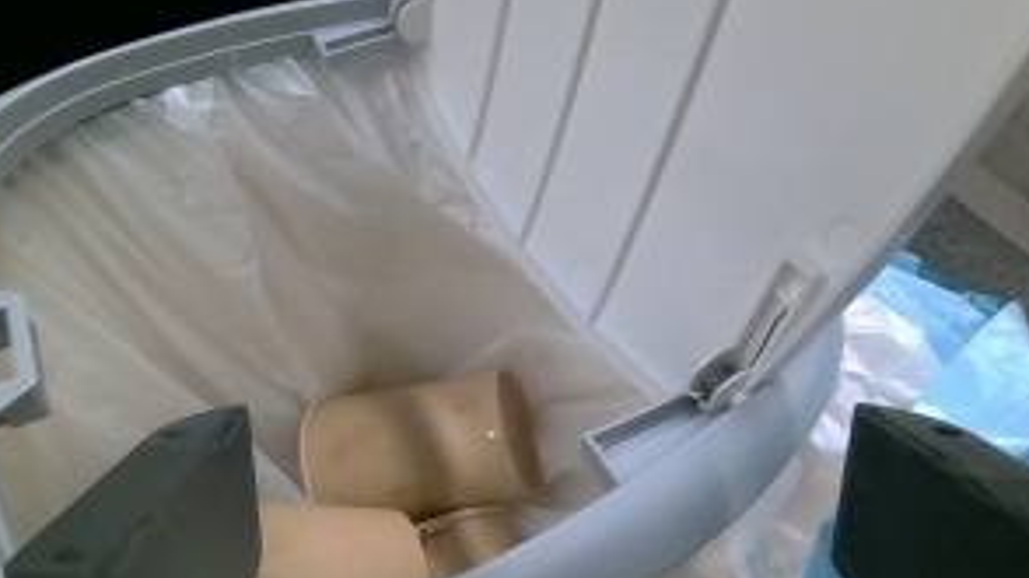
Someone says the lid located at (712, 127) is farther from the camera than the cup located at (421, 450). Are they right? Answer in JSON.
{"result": "no"}
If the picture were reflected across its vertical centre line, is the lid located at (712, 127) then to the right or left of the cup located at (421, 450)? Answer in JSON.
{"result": "left"}
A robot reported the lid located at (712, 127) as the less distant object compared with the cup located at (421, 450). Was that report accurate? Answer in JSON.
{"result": "yes"}
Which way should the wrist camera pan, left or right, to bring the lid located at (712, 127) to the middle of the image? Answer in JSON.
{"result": "right"}
